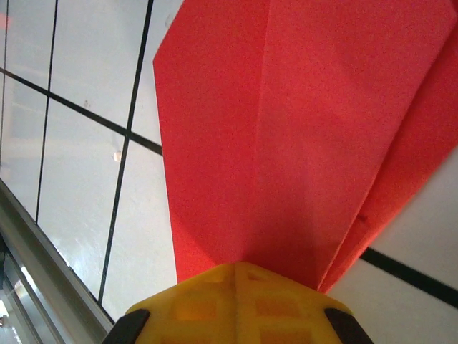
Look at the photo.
Query: How far away is the red sheet at pixel (285, 97) from the hand's fingertips (inches)? Roughly is fine.
Result: approx. 2 inches
